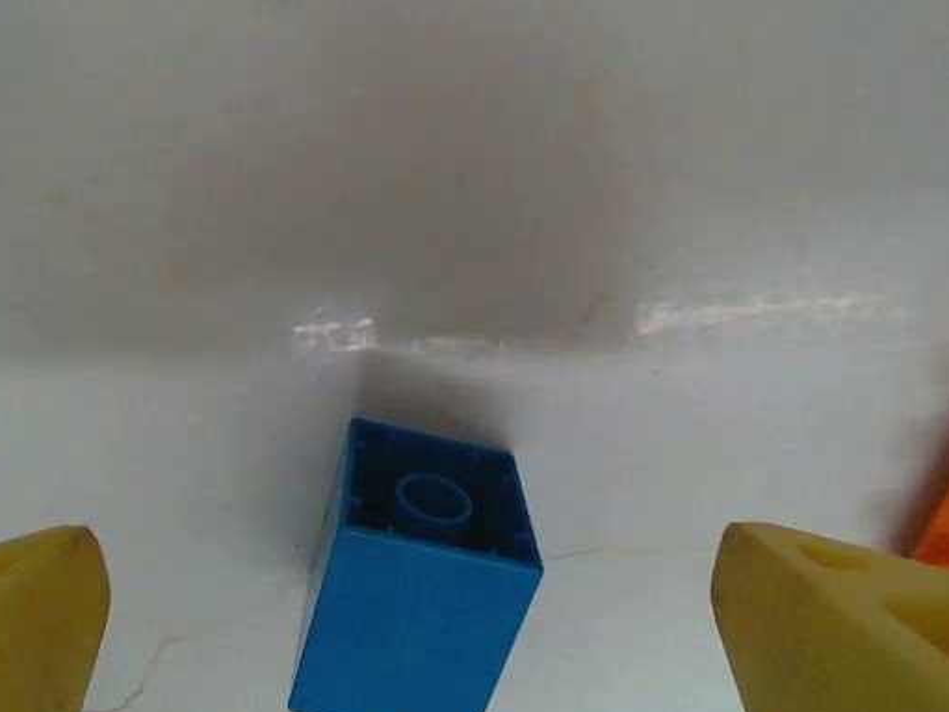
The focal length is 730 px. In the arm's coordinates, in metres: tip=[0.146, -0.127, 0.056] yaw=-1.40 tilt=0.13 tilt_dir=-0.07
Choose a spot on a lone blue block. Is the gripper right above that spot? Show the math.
Lone blue block: pixel (415, 608)
Spot straight below the gripper: (400, 407)
Offset right in the picture ≈ 0.001 m
Offset up in the picture ≈ -0.018 m
Picture right, in the arm's axes = (cos(yaw), sin(yaw)) = (cos(-1.40), sin(-1.40)) = (0.170, -0.985)
Picture up, in the arm's axes = (-sin(yaw), cos(yaw)) = (0.985, 0.170)
Move = offset right * picture right + offset up * picture up = 0.001 * (0.170, -0.985) + (-0.018) * (0.985, 0.170) = (-0.018, -0.004) m
Target = tip + move = (0.146, -0.127) + (-0.018, -0.004) = (0.128, -0.131) m
Distance to move = sqrt((-0.018)^2 + (-0.004)^2) = 0.018 m
Lined up (within 0.02 m)? 0.018 < 0.02, so yes
